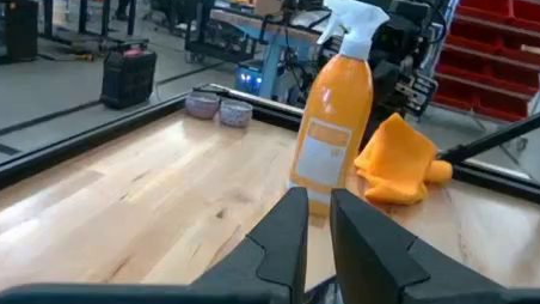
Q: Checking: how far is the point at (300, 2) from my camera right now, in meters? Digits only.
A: 2.521
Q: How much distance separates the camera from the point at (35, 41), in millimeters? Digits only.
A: 3805
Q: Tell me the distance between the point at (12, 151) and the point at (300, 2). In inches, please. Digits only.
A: 77.0
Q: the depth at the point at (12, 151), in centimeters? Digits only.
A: 223.7
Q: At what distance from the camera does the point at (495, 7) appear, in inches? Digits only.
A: 178.6
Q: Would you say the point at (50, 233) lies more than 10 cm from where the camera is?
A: yes
